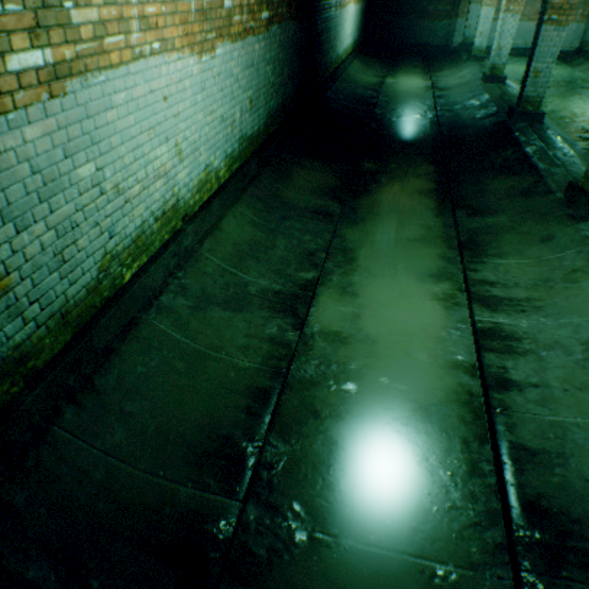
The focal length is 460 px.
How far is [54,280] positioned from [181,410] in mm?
1304

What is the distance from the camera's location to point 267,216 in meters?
6.24

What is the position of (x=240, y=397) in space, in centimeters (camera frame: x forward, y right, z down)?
(368, -44, 82)

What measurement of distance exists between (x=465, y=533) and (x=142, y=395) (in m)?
2.39

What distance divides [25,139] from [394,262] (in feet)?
14.2

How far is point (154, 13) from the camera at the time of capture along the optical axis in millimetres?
3687

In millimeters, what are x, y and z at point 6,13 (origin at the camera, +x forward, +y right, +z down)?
(2305, -1473, -1430)

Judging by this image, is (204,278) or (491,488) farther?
(204,278)

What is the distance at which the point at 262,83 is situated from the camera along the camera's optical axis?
7.08 m

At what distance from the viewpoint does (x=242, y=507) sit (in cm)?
295

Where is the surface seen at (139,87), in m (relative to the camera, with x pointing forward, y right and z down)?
(3.68, -1.25, -1.66)

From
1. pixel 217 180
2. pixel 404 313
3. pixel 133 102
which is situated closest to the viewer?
pixel 133 102

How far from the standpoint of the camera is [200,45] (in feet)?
15.3

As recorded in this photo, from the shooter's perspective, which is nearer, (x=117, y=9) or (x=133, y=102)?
(x=117, y=9)

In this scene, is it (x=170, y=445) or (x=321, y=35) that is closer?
(x=170, y=445)

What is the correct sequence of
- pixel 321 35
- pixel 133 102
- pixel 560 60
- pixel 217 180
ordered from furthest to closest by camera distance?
1. pixel 560 60
2. pixel 321 35
3. pixel 217 180
4. pixel 133 102

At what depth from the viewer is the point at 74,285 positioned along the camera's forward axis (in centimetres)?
325

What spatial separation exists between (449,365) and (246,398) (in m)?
1.92

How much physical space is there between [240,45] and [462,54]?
1821 cm

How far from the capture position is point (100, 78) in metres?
3.17

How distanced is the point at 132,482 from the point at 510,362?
325cm

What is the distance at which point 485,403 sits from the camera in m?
3.88

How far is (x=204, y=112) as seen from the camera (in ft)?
16.6
